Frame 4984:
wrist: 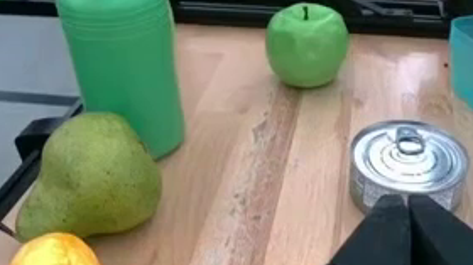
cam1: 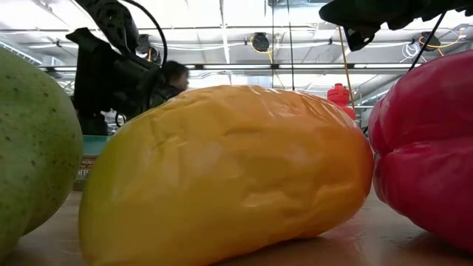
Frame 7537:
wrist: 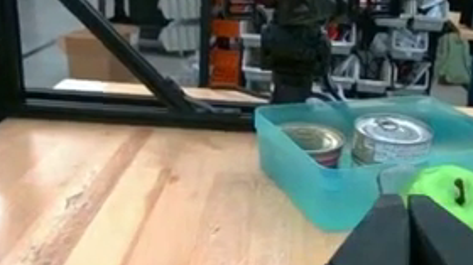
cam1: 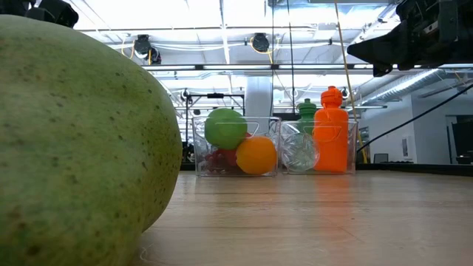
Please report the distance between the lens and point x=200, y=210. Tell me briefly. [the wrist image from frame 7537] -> Maybe 54.4 centimeters.
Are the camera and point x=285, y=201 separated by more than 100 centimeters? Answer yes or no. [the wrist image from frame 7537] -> no
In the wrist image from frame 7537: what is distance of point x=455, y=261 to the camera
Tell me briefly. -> 7.1 centimeters or so.
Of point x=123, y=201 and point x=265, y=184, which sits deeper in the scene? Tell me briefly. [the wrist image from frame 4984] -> Looks like point x=265, y=184.
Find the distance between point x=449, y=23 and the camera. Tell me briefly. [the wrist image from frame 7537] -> 222.5 centimeters from the camera.
